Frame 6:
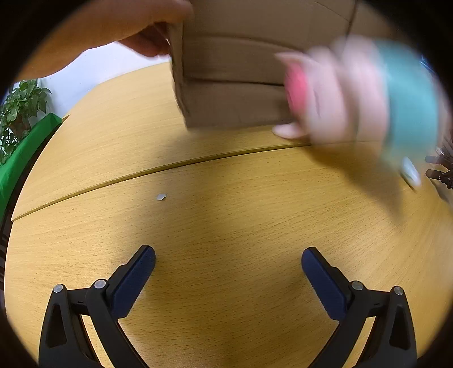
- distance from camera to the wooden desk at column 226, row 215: 12.6 cm.
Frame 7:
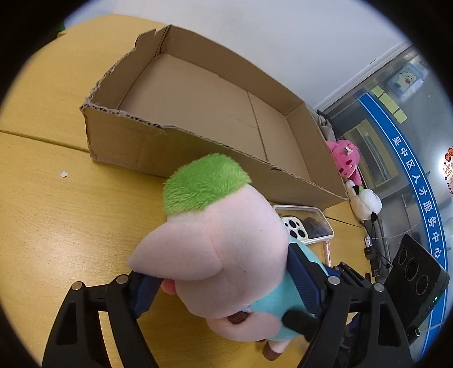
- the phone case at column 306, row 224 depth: 25.5 cm.
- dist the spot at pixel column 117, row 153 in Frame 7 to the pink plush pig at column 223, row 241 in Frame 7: 11.7 cm.
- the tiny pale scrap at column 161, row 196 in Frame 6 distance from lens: 13.6 cm.
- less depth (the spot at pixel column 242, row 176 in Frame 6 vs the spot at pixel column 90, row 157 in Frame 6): The spot at pixel column 242, row 176 in Frame 6.
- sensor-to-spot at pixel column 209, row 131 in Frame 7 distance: 24.1 cm.
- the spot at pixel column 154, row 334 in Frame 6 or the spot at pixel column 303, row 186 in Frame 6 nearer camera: The spot at pixel column 154, row 334 in Frame 6.
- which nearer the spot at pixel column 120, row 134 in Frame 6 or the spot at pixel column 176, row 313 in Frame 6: The spot at pixel column 176, row 313 in Frame 6.
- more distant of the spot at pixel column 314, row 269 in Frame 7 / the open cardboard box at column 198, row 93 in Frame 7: The open cardboard box at column 198, row 93 in Frame 7.
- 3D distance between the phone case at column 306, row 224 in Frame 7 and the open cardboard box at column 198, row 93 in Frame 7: 28.6 cm.
